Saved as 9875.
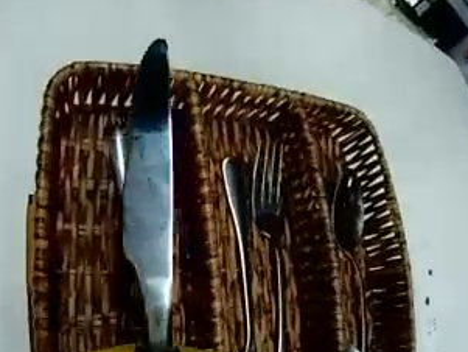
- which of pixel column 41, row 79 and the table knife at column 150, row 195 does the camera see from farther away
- pixel column 41, row 79
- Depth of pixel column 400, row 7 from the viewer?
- 353.0 centimetres
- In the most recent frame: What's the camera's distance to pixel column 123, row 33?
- 25.5 centimetres
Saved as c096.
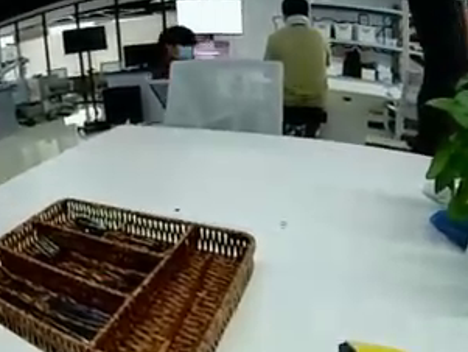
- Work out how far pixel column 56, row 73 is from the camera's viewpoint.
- 510.7 centimetres
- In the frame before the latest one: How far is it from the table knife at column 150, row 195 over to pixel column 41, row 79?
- 15.8 centimetres
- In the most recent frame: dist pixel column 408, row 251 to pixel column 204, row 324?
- 37.0 centimetres
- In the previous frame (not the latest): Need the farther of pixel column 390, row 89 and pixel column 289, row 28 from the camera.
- pixel column 390, row 89
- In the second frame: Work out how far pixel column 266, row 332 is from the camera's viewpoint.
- 34.2 centimetres
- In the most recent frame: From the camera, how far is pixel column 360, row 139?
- 280.4 centimetres
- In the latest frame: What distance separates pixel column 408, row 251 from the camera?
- 49.7 centimetres
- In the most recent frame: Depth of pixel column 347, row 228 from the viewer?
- 56.5 centimetres
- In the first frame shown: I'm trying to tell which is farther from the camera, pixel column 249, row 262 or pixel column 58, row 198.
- pixel column 249, row 262
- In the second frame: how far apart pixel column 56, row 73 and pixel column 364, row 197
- 589.5 centimetres
